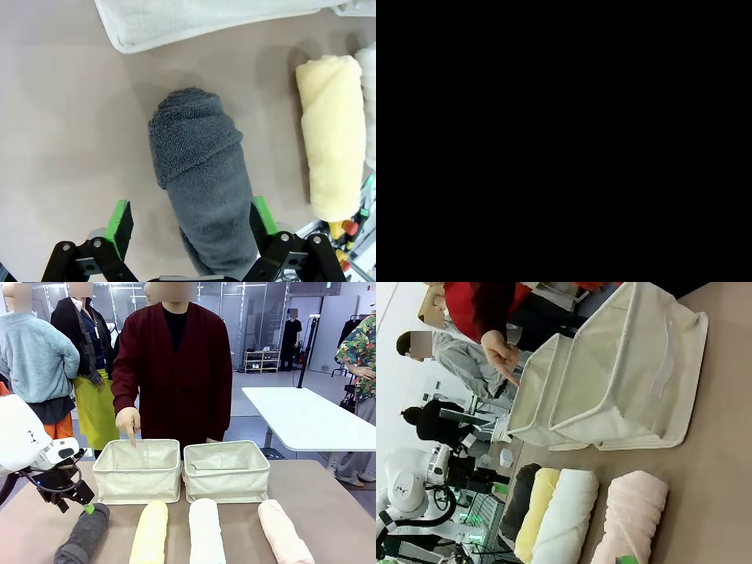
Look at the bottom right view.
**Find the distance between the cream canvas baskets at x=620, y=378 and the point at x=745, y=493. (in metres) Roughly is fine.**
Approximately 0.21 metres

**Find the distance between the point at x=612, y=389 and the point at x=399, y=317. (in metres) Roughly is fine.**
Approximately 5.06 metres

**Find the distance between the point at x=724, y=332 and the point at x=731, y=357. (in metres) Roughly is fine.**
Approximately 0.05 metres

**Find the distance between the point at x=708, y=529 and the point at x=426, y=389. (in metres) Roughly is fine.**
Approximately 4.97 metres

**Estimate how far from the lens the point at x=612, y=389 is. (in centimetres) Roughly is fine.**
Approximately 48 centimetres

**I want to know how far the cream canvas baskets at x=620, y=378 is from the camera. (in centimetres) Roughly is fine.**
Approximately 48 centimetres

